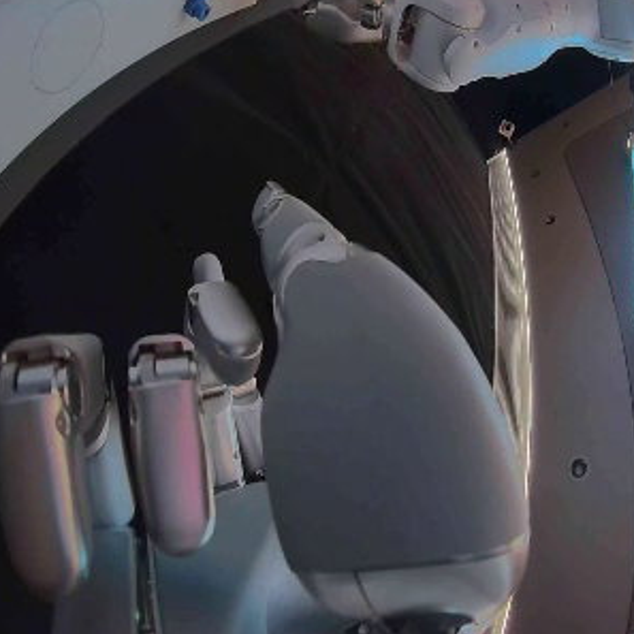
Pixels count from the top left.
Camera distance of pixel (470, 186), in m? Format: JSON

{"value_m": 2.14}

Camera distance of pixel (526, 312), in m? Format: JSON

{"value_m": 1.58}

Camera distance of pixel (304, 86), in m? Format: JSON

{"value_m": 1.00}

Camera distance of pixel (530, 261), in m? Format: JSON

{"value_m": 1.73}

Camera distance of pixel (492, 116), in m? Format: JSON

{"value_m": 2.53}

